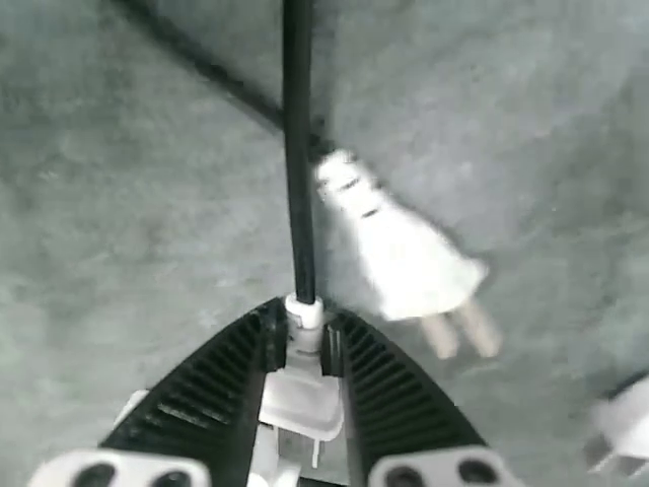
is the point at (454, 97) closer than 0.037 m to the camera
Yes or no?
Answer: No.
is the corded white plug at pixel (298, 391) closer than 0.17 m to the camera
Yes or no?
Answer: Yes.
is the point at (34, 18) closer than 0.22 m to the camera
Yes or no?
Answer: Yes.
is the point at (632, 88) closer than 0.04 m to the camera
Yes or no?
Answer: No.
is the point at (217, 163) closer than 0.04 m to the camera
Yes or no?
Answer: No.
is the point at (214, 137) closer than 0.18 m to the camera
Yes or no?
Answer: Yes.
